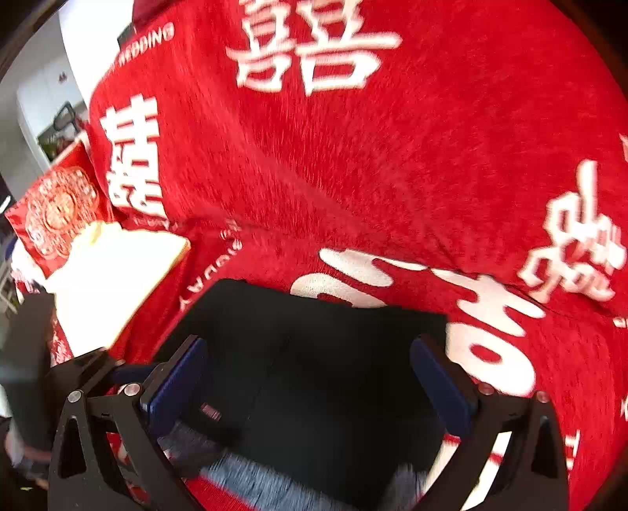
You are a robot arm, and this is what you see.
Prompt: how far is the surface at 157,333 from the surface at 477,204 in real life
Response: 45.8 centimetres

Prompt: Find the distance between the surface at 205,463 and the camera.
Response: 12.1 centimetres

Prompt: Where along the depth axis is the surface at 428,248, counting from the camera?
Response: 25.2 centimetres

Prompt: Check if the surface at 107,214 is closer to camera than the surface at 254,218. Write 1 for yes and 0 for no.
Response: 0

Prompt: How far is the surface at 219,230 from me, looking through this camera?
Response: 45.8 centimetres

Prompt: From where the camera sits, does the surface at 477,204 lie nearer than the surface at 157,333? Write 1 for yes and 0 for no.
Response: 1

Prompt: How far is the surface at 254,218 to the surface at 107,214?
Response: 62.9 centimetres

